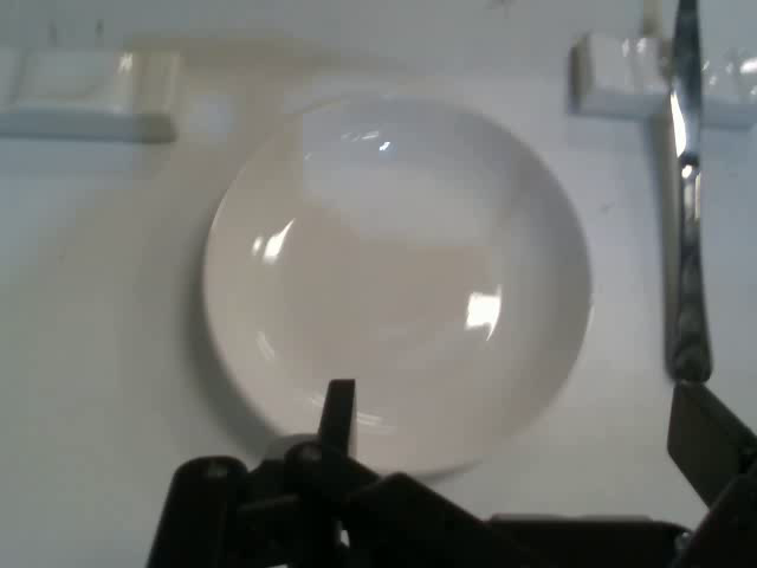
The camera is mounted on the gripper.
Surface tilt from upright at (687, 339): 76°
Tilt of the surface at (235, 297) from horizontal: 34°
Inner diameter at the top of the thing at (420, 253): 17.0 cm
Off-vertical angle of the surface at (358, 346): 89°
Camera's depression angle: 70°
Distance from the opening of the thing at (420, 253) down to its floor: 2.0 cm
